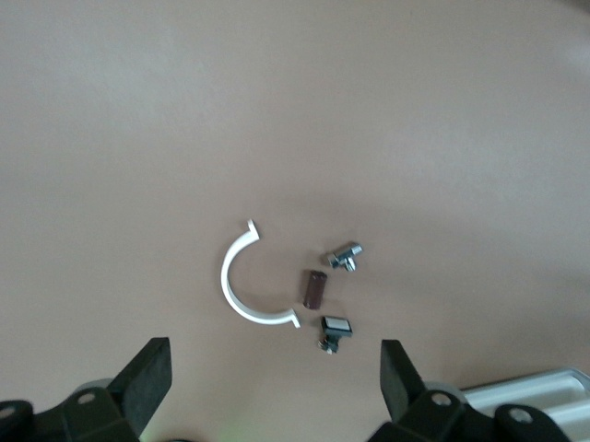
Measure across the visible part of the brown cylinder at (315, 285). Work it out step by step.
Actual size ≈ 6.7 cm
Opposite edges: (310, 309), (319, 271)
Size in pixels = √((319 − 310)² + (309 − 271)²) = 39 px
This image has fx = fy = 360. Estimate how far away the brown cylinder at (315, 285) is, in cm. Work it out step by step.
Distance = focal length × actual size / size in pixels = 360 × 6.7 / 39 = 61.8 cm
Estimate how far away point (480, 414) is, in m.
0.106
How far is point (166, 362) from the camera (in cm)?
15.0
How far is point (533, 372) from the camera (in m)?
0.729
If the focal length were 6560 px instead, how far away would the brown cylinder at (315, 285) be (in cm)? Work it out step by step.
Distance = focal length × actual size / size in pixels = 6560 × 6.7 / 39 = 1127.0 cm
